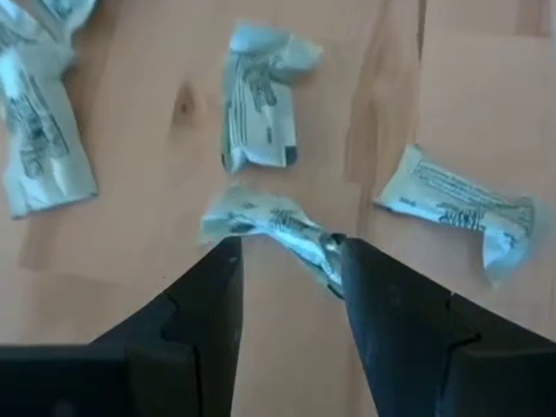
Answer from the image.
What is the Euclidean distance from the gripper fingertips to the packet near (272, 56) in inches? 3.0in
